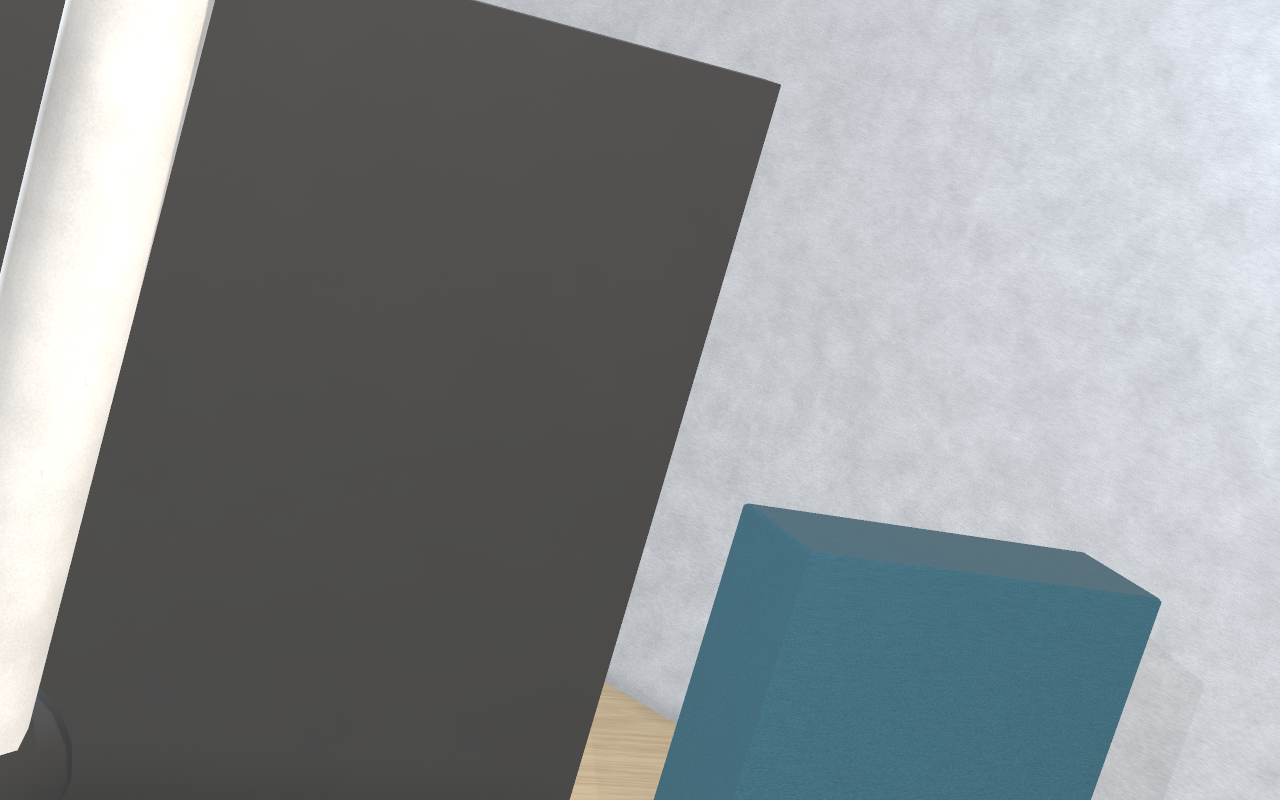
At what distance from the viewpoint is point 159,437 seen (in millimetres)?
976

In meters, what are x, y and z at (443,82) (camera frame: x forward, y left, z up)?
(0.981, 0.101, 0.163)

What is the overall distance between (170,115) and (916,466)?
2625mm

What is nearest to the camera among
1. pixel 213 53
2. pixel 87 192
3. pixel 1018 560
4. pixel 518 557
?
pixel 87 192

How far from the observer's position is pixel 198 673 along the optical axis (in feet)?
3.367

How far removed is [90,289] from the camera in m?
0.570

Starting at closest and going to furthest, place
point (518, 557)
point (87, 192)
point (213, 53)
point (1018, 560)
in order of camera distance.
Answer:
point (87, 192), point (213, 53), point (518, 557), point (1018, 560)

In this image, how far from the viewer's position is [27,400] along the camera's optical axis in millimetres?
575

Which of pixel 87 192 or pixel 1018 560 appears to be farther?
pixel 1018 560

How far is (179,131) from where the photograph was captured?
0.579 metres

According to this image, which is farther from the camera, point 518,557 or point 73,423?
point 518,557

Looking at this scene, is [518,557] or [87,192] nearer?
[87,192]

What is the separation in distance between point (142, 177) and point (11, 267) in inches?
1.91

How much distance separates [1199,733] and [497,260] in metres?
2.085

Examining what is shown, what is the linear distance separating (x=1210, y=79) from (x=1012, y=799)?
1.089 meters

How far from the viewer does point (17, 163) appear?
2.970ft

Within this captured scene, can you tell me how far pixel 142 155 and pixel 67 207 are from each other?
0.087 ft

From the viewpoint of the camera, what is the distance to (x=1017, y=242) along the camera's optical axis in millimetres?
3010

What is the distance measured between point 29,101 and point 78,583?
0.249 m

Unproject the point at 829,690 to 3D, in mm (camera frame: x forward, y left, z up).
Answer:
(2420, -240, -367)

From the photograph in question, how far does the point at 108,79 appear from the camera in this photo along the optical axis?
0.554 meters

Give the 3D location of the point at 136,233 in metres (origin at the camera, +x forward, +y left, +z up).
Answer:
(0.574, 0.151, 0.050)

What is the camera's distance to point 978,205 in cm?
305.4
